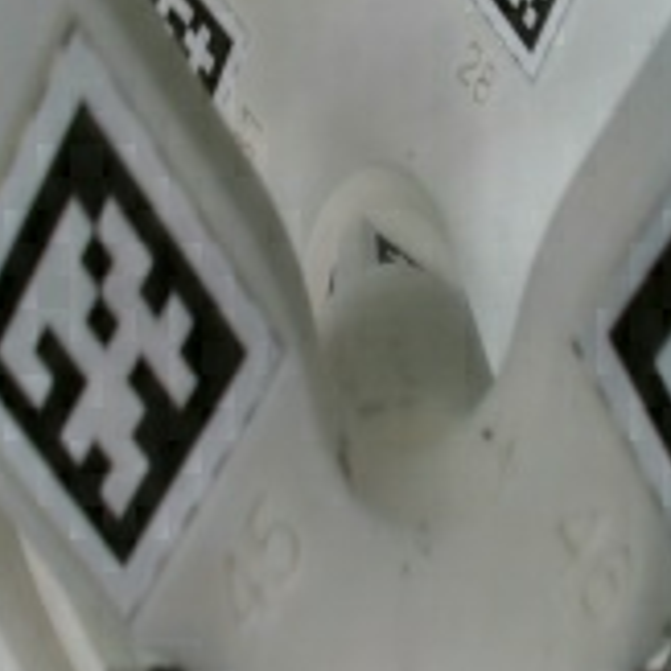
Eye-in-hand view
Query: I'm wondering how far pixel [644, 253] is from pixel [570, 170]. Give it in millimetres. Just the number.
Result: 119
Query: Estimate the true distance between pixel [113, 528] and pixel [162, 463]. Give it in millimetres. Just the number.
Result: 7
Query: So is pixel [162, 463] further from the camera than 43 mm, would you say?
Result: yep
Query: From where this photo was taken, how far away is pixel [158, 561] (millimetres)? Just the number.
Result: 68
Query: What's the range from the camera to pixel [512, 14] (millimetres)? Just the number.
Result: 166
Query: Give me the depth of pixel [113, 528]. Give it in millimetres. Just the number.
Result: 67
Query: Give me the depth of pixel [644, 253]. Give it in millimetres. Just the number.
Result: 60
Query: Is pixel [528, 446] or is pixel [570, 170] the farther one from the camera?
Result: pixel [570, 170]
